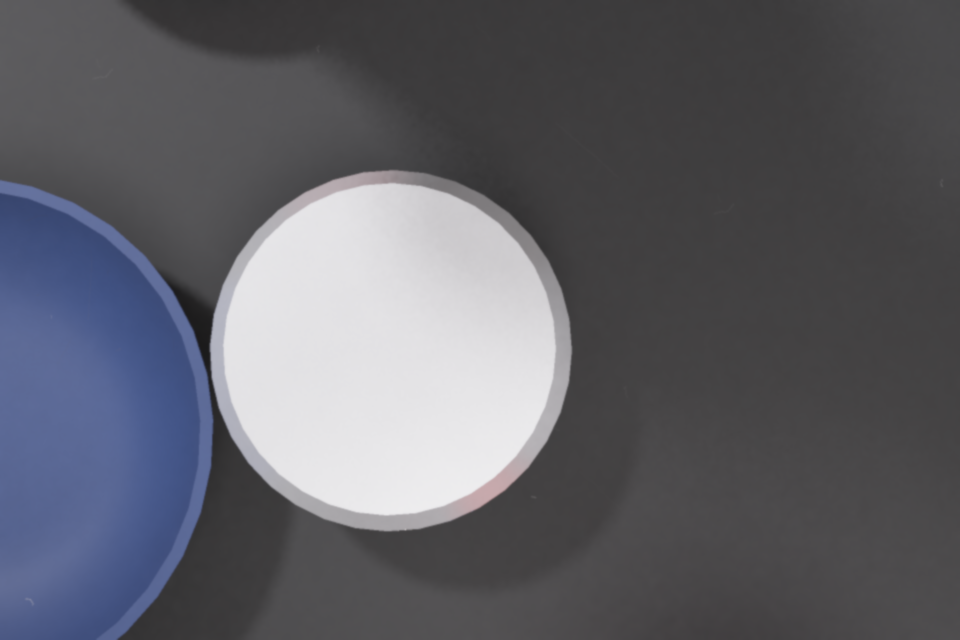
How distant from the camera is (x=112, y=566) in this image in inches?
11.21

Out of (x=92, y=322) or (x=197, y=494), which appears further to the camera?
(x=92, y=322)

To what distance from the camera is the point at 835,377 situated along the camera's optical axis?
0.983ft

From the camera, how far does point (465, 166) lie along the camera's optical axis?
1.001 feet

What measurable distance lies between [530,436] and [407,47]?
11.4 centimetres

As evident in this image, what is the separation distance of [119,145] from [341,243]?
0.080 metres

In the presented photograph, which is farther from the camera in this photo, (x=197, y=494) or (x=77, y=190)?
(x=77, y=190)

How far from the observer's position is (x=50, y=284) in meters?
0.295

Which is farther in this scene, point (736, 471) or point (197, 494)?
point (736, 471)

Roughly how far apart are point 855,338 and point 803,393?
0.066 ft

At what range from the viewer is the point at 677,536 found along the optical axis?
0.296 m

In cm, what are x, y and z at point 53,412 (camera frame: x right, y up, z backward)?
(-11.0, -2.4, -29.6)

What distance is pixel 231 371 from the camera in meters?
0.265

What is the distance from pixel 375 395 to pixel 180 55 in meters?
0.114

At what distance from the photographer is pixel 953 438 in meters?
0.298

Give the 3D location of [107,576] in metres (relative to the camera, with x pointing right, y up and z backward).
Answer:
(-0.092, -0.064, -0.284)

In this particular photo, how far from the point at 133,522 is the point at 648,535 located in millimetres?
131

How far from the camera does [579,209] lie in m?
0.304

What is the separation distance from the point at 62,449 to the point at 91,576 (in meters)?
0.034

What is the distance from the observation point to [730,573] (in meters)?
0.295

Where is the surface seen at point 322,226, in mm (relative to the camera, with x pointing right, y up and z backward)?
(-37, 22, -268)
